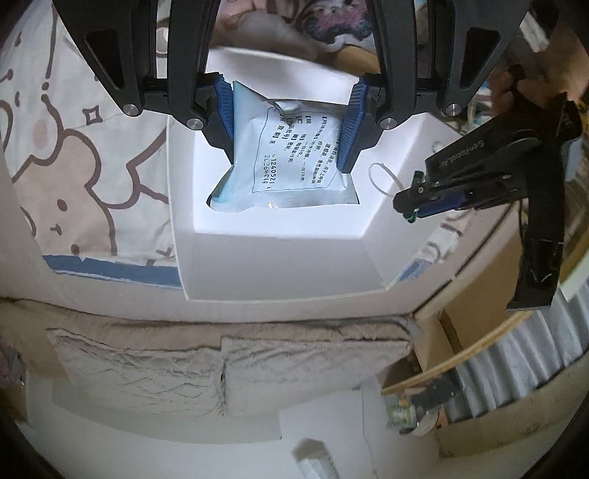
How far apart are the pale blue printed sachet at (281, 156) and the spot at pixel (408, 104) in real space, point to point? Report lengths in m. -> 0.061 meters
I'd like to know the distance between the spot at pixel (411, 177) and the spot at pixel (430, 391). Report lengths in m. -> 1.079 meters
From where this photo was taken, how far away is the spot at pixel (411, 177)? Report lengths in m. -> 0.305 meters
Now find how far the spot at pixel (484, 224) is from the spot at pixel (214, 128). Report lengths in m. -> 0.727 meters
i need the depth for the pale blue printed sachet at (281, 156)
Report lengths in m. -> 0.103 meters
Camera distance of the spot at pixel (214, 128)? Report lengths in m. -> 0.081 meters
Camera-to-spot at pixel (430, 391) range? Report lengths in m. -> 0.717 meters
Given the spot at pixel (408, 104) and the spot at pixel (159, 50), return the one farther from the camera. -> the spot at pixel (159, 50)
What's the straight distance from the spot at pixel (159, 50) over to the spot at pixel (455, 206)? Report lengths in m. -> 0.308 meters
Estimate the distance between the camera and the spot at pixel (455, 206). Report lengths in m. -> 0.167 meters
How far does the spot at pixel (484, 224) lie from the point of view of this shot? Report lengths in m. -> 0.494 meters
